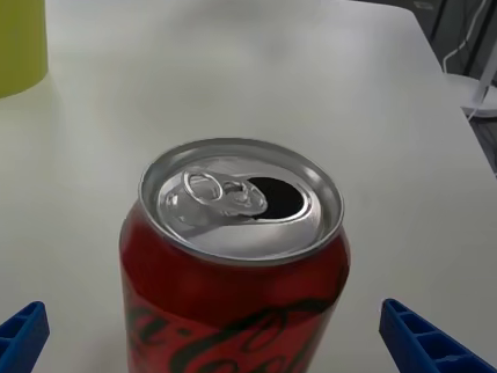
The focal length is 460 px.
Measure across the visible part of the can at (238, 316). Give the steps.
Actual size: about 5.8 cm
Opposite edges: (126, 326), (333, 309)
Apparent size = sqrt((333 - 126)^2 + (326 - 309)^2) = 208 px
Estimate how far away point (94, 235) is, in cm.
28.5
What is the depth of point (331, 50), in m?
0.61
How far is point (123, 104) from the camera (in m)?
0.44
